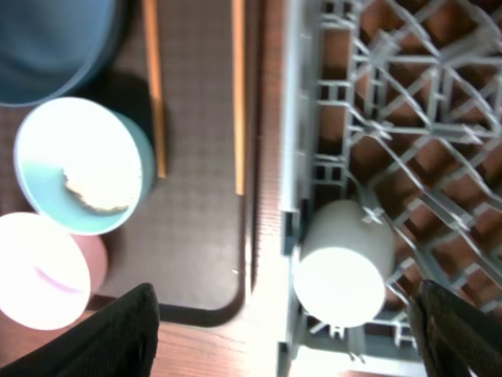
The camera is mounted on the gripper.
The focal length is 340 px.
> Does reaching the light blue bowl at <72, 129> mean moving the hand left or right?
I'd say left.
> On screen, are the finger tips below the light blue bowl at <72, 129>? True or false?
True.
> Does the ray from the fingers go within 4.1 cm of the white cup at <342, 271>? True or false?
false
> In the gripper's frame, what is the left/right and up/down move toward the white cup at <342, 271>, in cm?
The gripper should go 4.0 cm right and 7.1 cm down.
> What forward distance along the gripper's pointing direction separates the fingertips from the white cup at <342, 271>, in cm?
Estimated 10.7 cm.
